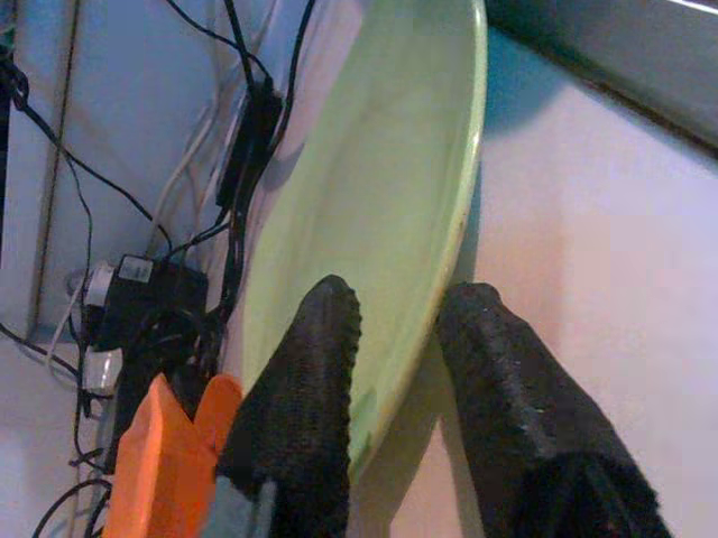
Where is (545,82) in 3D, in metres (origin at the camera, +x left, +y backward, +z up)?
(-0.053, -0.129, 0.055)

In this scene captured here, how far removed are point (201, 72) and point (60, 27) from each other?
0.413 feet

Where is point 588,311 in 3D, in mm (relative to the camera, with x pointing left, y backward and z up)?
(-51, -101, -9)

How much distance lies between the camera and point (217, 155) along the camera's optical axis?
52.4 cm

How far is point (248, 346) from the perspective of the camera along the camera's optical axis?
0.285m

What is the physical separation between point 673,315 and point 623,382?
16 mm

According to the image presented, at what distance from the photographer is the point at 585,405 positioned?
0.063m

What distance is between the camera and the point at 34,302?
0.622 m

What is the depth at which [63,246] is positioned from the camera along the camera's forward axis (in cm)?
57.8

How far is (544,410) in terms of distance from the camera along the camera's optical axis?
0.062 m

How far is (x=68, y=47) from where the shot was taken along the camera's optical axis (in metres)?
0.423

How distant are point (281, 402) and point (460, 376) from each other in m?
0.035

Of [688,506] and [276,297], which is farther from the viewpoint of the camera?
[276,297]

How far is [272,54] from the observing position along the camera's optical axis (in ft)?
1.526

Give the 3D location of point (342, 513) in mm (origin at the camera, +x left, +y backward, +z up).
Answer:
(3, -65, -35)

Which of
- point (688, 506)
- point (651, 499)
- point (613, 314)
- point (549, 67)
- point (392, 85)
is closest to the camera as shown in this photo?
point (651, 499)

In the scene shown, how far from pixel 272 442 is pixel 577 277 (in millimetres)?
80

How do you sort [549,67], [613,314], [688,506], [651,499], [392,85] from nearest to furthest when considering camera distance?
1. [651,499]
2. [688,506]
3. [613,314]
4. [549,67]
5. [392,85]

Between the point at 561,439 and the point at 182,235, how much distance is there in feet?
1.949

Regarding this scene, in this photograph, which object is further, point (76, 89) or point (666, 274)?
point (76, 89)

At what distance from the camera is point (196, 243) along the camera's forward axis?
1.789 feet

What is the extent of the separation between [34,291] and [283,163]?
1.483ft

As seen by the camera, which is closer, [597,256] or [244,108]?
[597,256]
